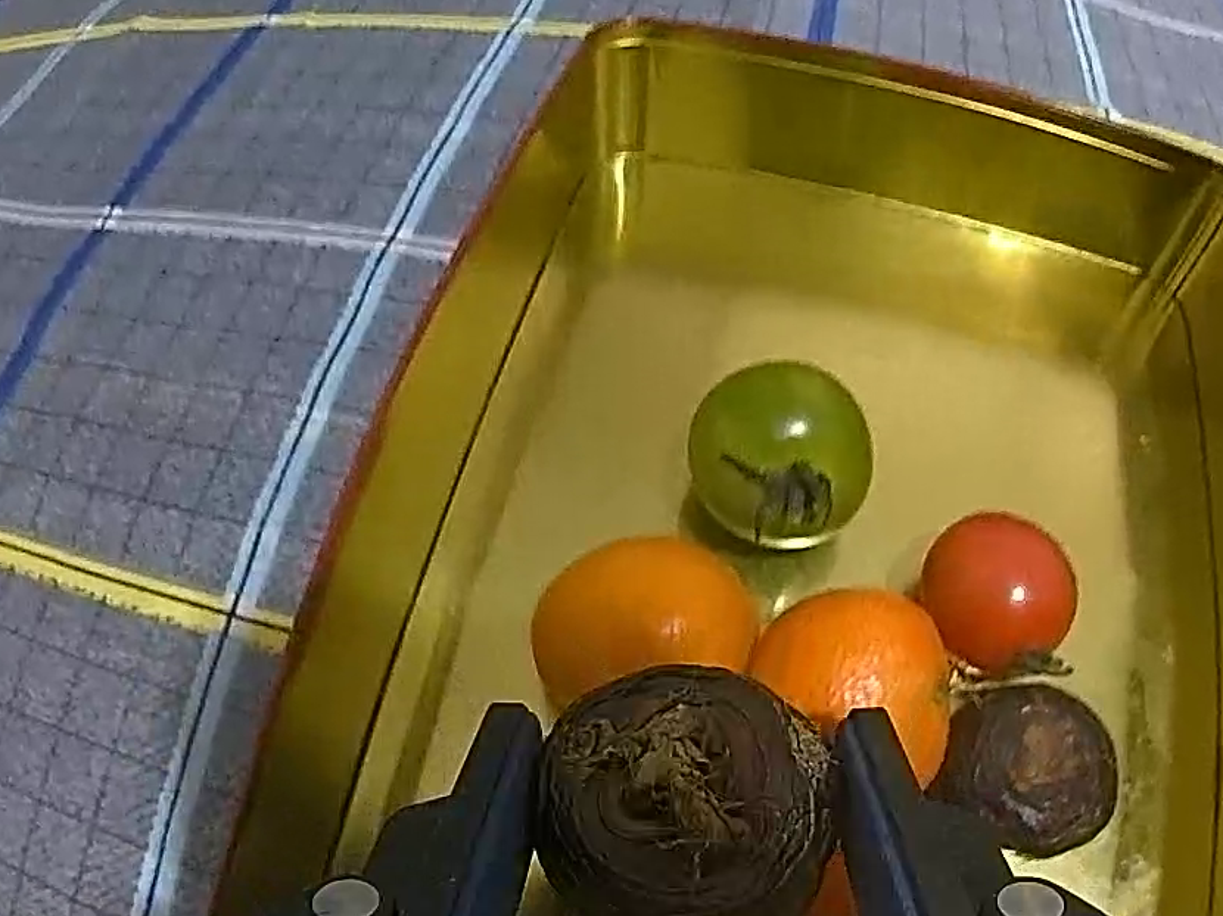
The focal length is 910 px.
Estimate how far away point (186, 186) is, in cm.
24.0
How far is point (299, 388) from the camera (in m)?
0.205
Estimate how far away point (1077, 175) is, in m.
0.217
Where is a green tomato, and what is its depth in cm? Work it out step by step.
Location: (781, 457)
Edges: (780, 363), (780, 548)
Size in the image = 548 − 363 = 185 px
Actual size ≈ 3.5 cm
Distance = focal length × actual size / size in the image = 910 × 3.5 / 185 = 17.2 cm
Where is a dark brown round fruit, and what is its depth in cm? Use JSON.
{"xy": [682, 788], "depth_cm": 10.0}
